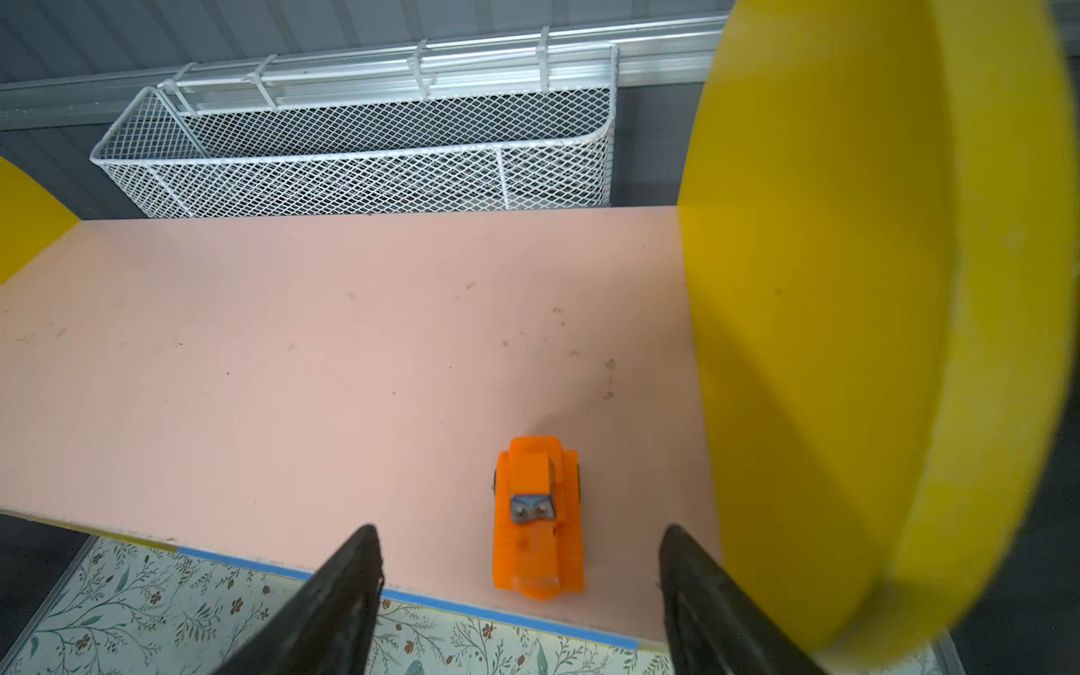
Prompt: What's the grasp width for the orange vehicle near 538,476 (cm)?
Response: 2.8 cm

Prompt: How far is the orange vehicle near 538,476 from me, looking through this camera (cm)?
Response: 11.3 cm

